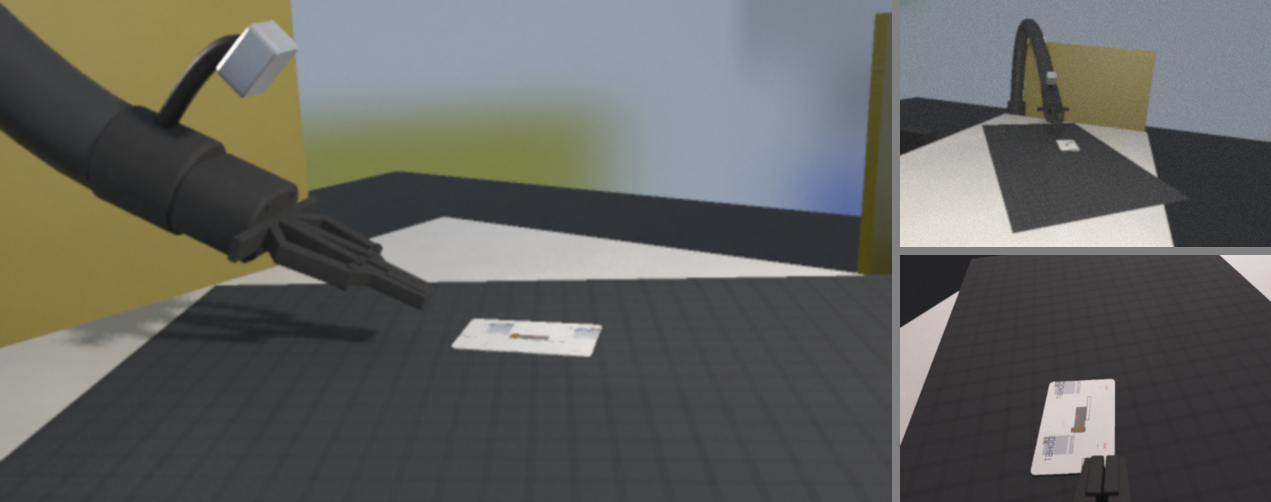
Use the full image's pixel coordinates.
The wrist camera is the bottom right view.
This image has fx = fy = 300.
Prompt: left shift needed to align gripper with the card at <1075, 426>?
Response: yes

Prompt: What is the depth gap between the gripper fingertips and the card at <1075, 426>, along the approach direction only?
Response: It's 2.4 in.

